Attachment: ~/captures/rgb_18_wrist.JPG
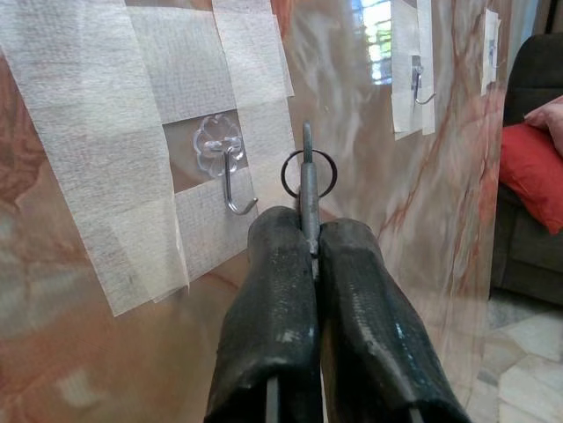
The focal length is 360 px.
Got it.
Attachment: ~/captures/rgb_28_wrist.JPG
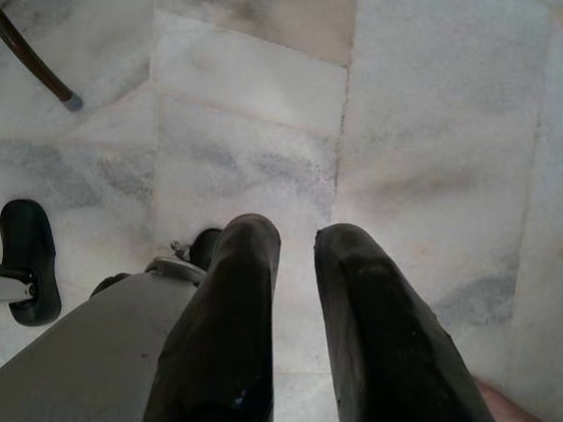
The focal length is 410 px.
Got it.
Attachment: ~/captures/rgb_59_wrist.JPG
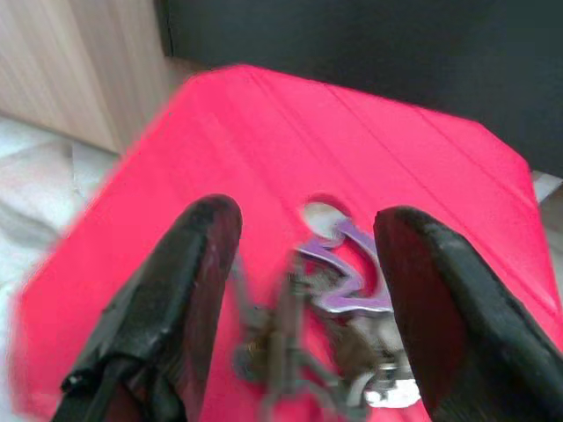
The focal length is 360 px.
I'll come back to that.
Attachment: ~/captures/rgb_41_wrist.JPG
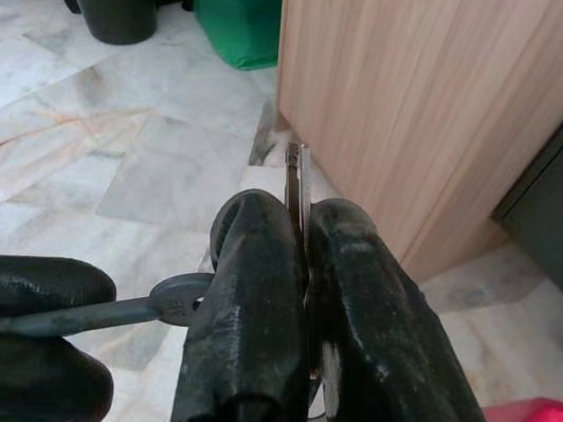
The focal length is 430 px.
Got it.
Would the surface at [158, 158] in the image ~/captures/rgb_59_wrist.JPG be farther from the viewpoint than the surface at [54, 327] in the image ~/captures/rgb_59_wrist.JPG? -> yes
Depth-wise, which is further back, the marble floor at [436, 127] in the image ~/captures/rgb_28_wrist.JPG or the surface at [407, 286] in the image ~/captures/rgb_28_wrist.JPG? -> The marble floor at [436, 127] in the image ~/captures/rgb_28_wrist.JPG, by depth.
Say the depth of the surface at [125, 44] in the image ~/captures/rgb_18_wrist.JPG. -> Depth: 102 millimeters.
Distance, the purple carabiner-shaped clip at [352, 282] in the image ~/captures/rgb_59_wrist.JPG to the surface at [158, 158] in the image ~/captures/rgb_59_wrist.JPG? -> My estimate is 141 millimeters.
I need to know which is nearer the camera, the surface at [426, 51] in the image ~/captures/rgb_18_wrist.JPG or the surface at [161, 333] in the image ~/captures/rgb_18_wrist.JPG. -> The surface at [161, 333] in the image ~/captures/rgb_18_wrist.JPG is closest.
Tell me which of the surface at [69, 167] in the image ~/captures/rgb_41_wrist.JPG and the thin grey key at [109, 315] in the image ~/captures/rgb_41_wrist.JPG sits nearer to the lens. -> The nearer one is the thin grey key at [109, 315] in the image ~/captures/rgb_41_wrist.JPG.
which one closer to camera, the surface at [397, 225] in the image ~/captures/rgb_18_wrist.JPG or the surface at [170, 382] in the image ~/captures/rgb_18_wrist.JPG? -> It's the surface at [170, 382] in the image ~/captures/rgb_18_wrist.JPG.
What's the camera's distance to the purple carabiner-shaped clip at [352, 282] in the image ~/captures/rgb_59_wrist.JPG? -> 171 millimeters from the camera.
